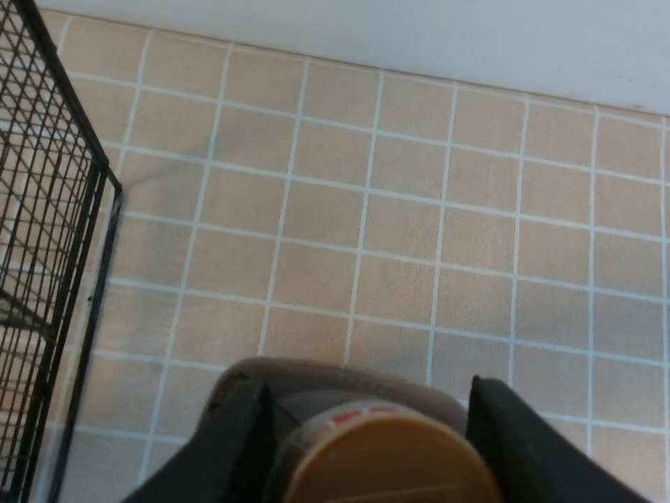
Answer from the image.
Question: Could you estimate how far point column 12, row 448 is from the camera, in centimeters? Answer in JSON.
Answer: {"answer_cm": 30.6}

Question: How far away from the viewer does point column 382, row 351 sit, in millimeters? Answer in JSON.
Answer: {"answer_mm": 366}

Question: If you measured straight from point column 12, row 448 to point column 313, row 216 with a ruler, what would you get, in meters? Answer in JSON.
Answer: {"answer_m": 0.199}

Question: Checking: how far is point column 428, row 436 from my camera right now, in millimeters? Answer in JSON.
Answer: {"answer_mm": 90}

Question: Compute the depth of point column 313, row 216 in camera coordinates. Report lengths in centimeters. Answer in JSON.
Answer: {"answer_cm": 38.7}

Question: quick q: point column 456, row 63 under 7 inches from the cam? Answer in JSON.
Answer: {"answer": false}

